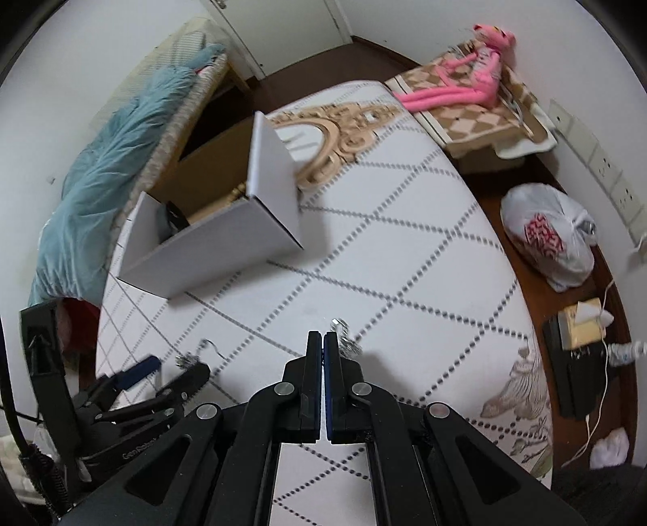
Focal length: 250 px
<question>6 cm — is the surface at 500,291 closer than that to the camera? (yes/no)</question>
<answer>No</answer>
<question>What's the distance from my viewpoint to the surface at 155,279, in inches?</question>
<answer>8.0 in</answer>
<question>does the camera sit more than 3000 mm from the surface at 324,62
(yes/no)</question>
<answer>No</answer>
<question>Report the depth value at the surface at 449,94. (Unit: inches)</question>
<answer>19.4 in</answer>
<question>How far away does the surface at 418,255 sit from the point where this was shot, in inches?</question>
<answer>6.3 in</answer>
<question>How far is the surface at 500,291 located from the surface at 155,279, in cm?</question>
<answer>28.3 cm</answer>
